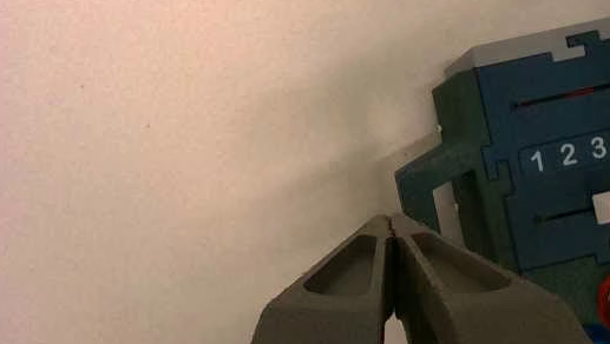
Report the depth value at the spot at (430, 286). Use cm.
9.4
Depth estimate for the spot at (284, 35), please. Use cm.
32.7
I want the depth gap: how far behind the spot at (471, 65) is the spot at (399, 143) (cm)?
8.6
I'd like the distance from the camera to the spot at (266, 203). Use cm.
33.3
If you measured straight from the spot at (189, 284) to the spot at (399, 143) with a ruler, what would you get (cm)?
16.3
